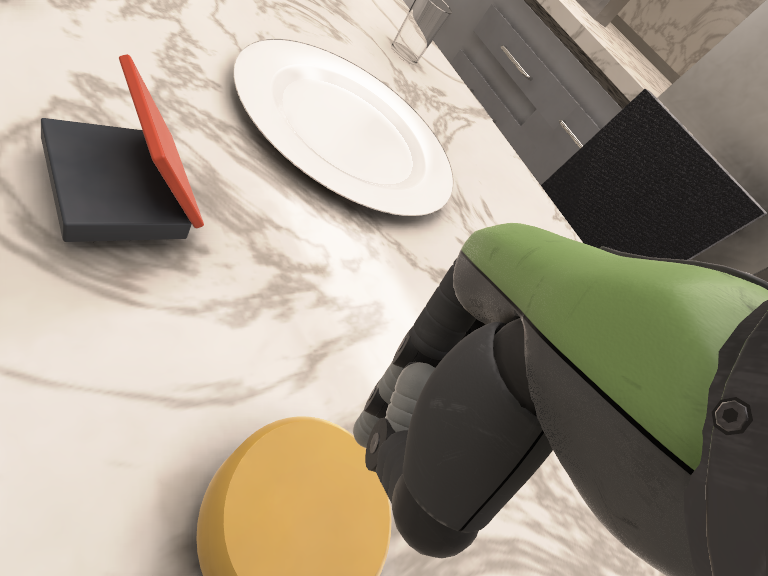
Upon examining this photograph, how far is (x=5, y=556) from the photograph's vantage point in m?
0.204

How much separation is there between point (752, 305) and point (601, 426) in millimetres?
27

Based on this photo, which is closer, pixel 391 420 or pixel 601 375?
pixel 601 375

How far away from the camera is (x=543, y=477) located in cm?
41.7

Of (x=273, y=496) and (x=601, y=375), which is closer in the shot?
(x=601, y=375)

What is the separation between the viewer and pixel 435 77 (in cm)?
88.5

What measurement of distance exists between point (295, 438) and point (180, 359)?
10.8cm

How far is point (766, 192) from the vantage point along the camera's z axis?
1502 mm

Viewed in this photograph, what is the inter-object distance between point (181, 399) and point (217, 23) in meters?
0.509

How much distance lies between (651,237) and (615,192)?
179mm

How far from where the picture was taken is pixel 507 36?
6.738ft

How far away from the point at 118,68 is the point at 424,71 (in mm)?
605

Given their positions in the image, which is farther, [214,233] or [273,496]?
[214,233]

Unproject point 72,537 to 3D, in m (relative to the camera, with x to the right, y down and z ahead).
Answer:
(-0.159, 0.127, 0.220)

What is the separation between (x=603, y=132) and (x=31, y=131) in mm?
1471

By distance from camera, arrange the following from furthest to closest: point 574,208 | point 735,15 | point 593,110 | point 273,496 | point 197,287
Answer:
1. point 735,15
2. point 593,110
3. point 574,208
4. point 197,287
5. point 273,496

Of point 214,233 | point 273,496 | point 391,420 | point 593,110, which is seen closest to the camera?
point 391,420

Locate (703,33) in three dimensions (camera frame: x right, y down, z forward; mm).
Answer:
(1771, -1411, 2397)

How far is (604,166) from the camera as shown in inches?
54.48

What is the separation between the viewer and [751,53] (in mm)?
1494

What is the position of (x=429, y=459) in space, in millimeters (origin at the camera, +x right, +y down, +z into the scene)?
(10, 37, 94)

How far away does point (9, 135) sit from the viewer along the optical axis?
324 mm

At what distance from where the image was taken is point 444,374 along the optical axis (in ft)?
0.310
